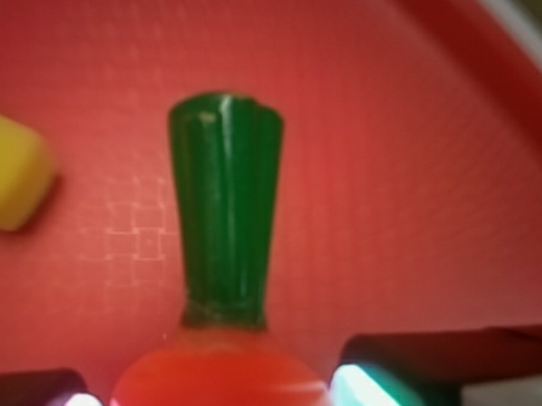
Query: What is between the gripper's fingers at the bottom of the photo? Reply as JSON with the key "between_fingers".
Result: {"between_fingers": "a reddish-orange object with a green stem-like top"}
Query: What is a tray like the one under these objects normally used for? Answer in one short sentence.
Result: It is used for holding or carrying things.
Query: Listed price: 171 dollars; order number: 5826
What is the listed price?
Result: 171 dollars
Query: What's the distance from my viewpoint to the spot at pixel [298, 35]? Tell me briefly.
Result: The depth is 5.9 inches.
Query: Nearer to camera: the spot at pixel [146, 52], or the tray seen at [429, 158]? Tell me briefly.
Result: The spot at pixel [146, 52] sits closer.
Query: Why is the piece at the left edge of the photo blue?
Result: It's yellow, not blue.
